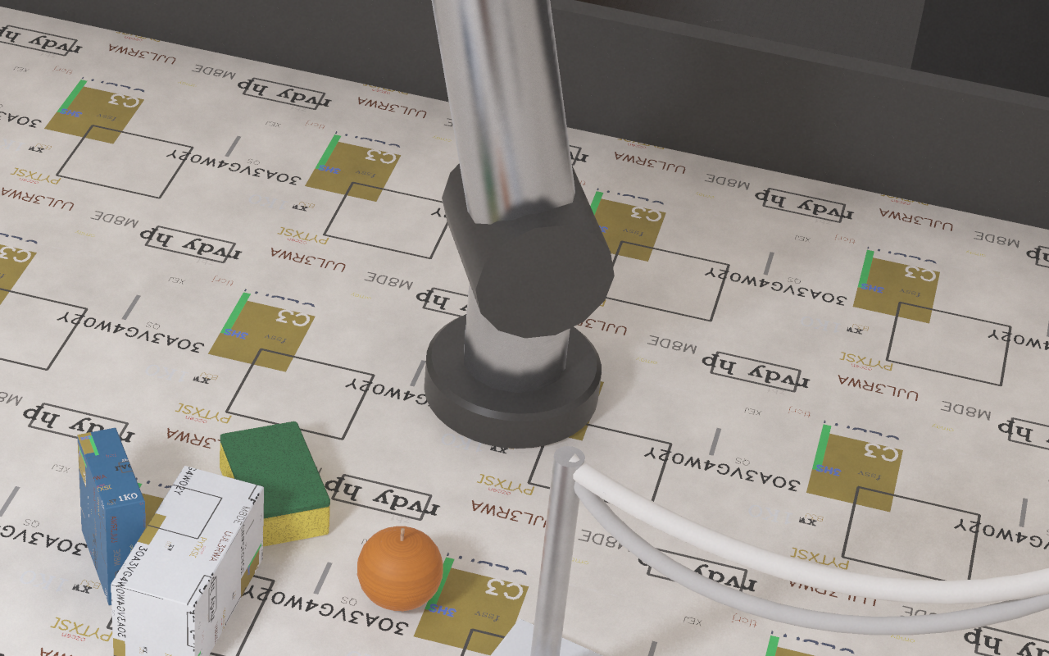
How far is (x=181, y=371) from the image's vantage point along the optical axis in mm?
1884

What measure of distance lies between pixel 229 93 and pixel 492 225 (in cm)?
51.7

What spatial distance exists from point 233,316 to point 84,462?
29.4 centimetres

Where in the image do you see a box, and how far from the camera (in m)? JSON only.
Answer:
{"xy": [108, 503], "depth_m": 1.633}

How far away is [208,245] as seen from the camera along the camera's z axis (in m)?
2.009

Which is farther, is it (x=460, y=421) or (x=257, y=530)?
(x=460, y=421)

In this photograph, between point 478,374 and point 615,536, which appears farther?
point 478,374

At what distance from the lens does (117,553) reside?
1.659 m

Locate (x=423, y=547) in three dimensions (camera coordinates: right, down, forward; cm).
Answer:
(-6.9, 15.0, 168.2)

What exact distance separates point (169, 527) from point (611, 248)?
1.792ft

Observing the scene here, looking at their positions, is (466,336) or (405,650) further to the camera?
(466,336)

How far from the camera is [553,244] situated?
1.738 m

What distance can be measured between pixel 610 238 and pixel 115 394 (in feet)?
1.479

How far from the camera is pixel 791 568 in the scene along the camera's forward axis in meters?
1.463

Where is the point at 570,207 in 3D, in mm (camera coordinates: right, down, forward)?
(33, -86, 1755)

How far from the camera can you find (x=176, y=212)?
204.0cm

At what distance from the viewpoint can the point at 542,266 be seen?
174.8 cm

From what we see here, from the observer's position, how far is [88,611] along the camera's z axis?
168.2 centimetres
